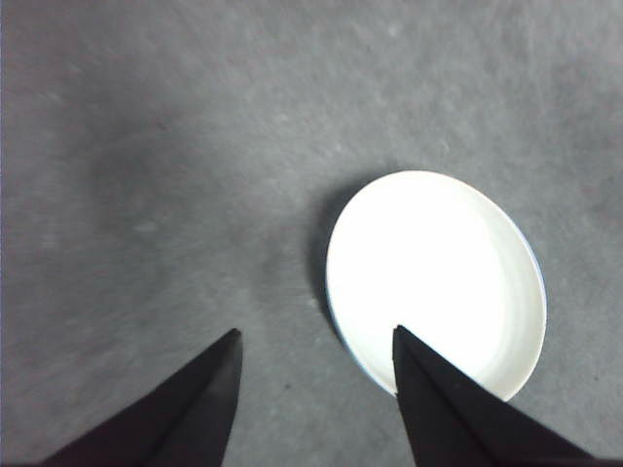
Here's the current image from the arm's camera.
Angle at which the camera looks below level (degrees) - 68°
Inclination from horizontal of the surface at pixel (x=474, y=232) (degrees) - 22°
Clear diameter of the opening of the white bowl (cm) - 18.5 centimetres
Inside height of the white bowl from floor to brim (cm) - 2.5 centimetres
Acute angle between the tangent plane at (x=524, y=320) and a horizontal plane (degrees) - 43°
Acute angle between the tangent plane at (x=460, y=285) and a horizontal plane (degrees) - 1°
